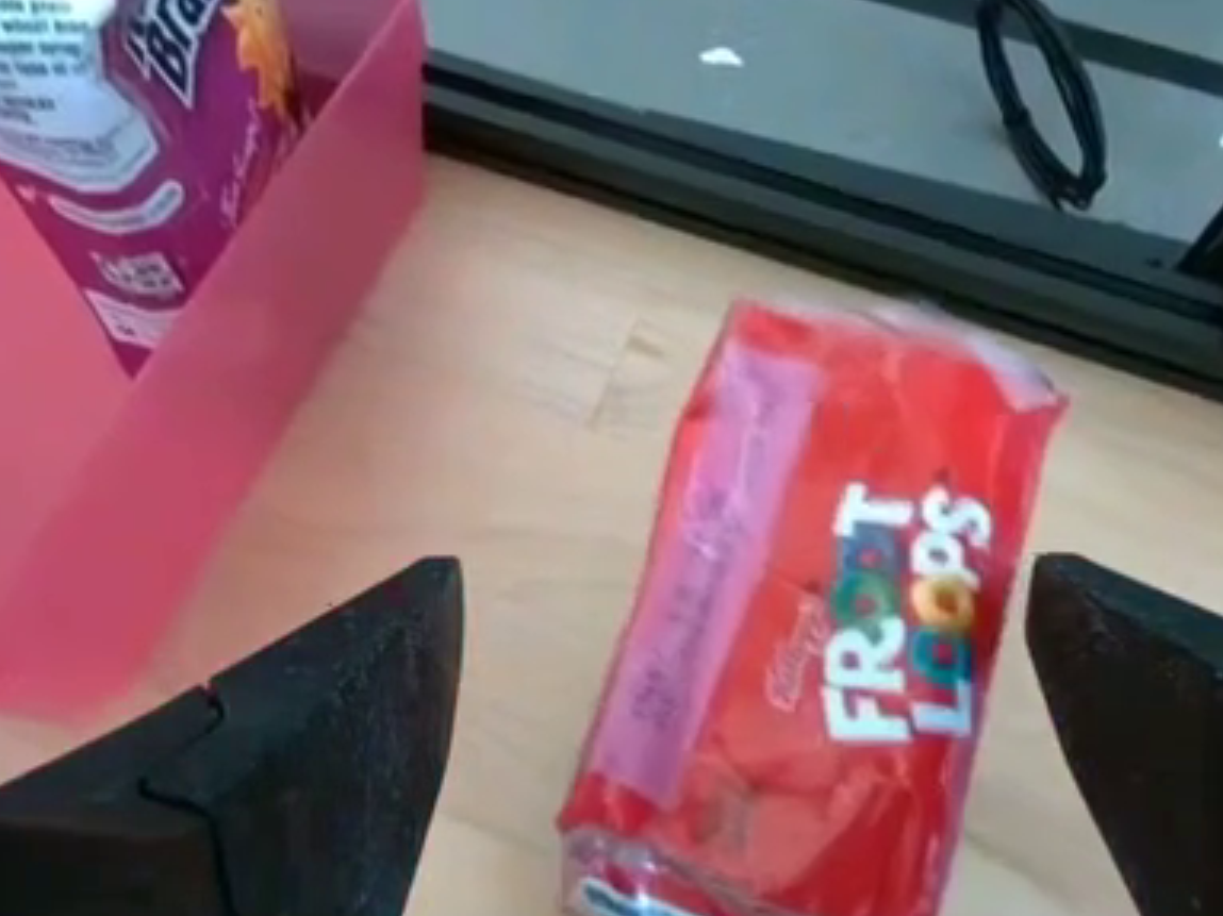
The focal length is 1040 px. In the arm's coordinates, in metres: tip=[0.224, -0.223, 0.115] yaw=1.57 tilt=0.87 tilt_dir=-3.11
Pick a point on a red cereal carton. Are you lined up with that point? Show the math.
Red cereal carton: pixel (761, 809)
Where the gripper would land if it went straight down: (741, 609)
Gap right in the picture ~ 0.001 m
Gap up in the picture ~ -0.020 m
Picture right, in the arm's axes = (cos(yaw), sin(yaw)) = (cos(1.57), sin(1.57)) = (0.001, 1.000)
Picture up, in the arm's axes = (-sin(yaw), cos(yaw)) = (-1.000, 0.001)
Move = gap right * picture right + gap up * picture up = 0.001 * (0.001, 1.000) + (-0.020) * (-1.000, 0.001) = (0.020, 0.001) m
Goal = tip + move = (0.224, -0.223) + (0.020, 0.001) = (0.244, -0.222) m
Length of the move = sqrt(0.020**2 + 0.001**2) = 0.02002 m
Lined up (within 0.02 m)? 0.02002 >= 0.02, so no
